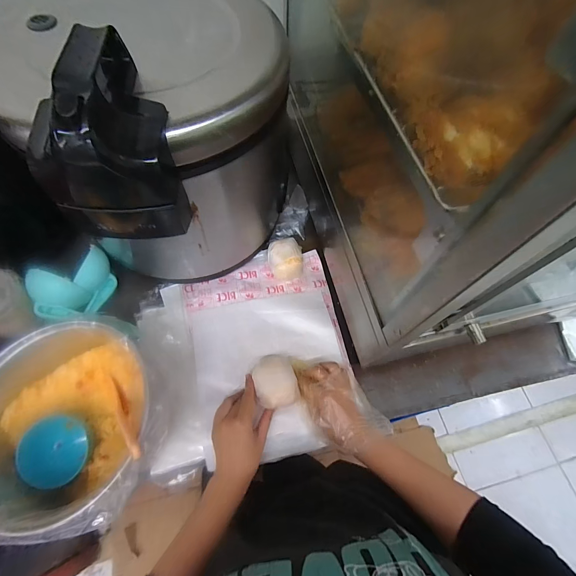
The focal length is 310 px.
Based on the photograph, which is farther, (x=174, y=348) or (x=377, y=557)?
(x=174, y=348)

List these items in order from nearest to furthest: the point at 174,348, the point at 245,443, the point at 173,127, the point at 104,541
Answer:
the point at 173,127 < the point at 245,443 < the point at 174,348 < the point at 104,541

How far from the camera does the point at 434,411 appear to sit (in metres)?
1.294

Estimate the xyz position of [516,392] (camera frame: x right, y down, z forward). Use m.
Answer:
(1.007, 0.461, 1.360)

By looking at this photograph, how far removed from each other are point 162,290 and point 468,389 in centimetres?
59.0

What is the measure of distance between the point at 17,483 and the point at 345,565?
0.447 metres

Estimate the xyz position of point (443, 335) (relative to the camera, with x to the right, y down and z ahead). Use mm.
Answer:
(222, 68, 441)

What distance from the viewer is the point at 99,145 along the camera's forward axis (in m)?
0.260

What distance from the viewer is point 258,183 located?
501 millimetres

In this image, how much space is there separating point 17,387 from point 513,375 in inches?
31.40

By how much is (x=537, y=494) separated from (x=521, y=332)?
3.709 feet

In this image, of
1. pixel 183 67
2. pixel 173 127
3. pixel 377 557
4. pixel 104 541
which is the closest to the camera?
pixel 377 557

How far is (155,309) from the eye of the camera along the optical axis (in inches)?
22.81

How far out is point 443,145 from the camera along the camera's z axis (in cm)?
23.3

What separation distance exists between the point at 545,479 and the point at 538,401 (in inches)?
11.84

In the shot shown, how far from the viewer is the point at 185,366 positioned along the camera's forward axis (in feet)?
1.705

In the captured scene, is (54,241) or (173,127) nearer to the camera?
(173,127)

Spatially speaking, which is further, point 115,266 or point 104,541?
point 104,541

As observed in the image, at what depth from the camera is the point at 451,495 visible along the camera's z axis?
0.373 meters

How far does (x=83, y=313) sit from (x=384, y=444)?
53.9 centimetres

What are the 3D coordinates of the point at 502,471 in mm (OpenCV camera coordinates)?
(874, 749, 1260)

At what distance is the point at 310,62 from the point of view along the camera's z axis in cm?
52.2

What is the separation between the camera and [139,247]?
535mm
